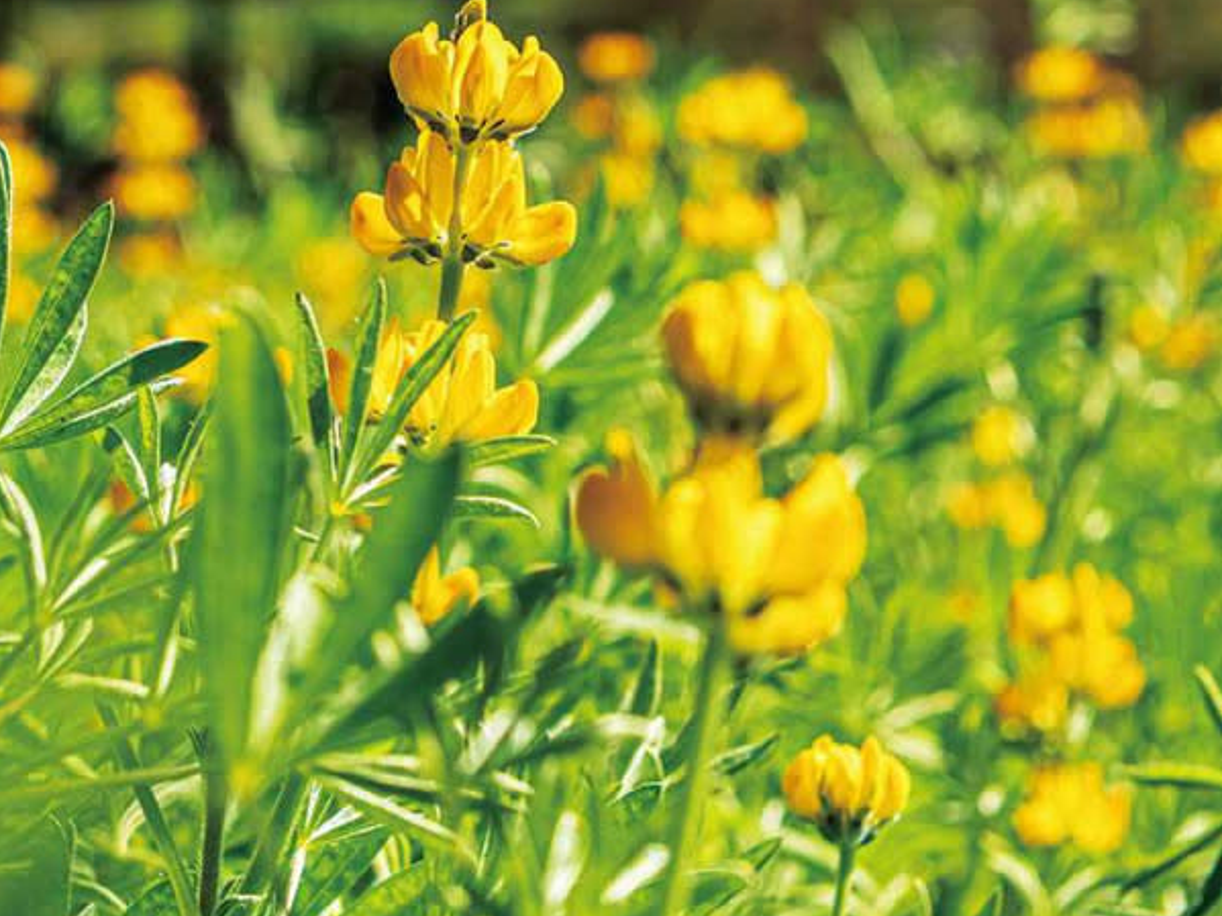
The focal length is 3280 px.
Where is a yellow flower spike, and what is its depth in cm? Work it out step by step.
Pixel: (480, 209)
Edge pixels: (353, 200), (574, 221)
Size in the image = √((574 - 353)² + (221 - 200)²) = 222 px
True size ≈ 4.1 cm
Distance = focal length · true size / size in the image = 3280 · 4.1 / 222 = 60.6 cm
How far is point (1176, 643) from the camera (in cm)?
89.9
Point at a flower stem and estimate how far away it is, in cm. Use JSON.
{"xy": [688, 821], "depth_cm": 46.4}
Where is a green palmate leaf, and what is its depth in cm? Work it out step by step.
Pixel: (239, 527)
Edge pixels: (227, 759), (251, 319)
Size in the image = √((251 - 227)² + (759 - 319)²) = 441 px
True size ≈ 6.2 cm
Distance = focal length · true size / size in the image = 3280 · 6.2 / 441 = 46.1 cm
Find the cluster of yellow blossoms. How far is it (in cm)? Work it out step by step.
Pixel: (723, 484)
Edge pixels: (735, 276), (743, 651)
Size in the image = √((743 - 735)² + (651 - 276)²) = 375 px
True size ≈ 5.4 cm
Distance = focal length · true size / size in the image = 3280 · 5.4 / 375 = 47.2 cm
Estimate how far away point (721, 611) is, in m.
0.469
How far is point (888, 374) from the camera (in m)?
0.893
